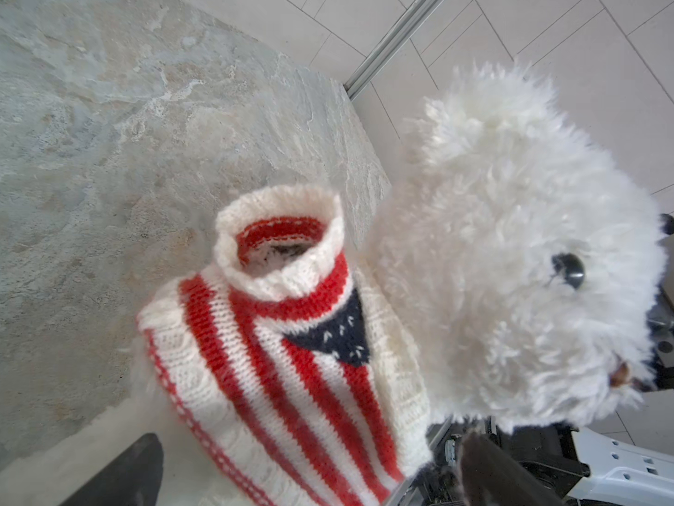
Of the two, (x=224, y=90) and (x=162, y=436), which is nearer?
(x=162, y=436)

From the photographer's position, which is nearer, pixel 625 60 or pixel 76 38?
pixel 76 38

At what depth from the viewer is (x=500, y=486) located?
0.074 metres

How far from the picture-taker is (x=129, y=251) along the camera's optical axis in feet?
0.859

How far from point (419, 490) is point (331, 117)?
2.122 feet

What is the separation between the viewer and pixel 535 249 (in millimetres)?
112

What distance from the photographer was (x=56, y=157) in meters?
0.252

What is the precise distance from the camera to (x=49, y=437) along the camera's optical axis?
0.575 ft

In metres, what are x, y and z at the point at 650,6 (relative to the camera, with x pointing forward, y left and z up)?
(0.569, -0.496, 0.366)

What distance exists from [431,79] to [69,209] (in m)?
0.765

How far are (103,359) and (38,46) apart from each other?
29.5 cm

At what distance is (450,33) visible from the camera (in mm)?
737

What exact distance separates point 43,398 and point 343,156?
0.579 metres

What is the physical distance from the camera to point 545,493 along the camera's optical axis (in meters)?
0.069

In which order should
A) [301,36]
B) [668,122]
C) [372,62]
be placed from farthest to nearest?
1. [372,62]
2. [301,36]
3. [668,122]

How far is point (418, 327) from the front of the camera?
0.386 feet

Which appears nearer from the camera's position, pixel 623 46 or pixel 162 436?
pixel 162 436

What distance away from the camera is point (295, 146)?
53.9 cm

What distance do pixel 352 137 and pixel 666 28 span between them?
0.519 metres

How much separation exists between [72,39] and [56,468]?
1.248 ft

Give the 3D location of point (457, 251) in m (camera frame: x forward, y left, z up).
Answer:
(0.119, -0.044, 0.000)

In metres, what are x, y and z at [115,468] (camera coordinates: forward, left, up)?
(0.070, 0.056, -0.050)

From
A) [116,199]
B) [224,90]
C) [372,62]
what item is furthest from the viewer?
[372,62]
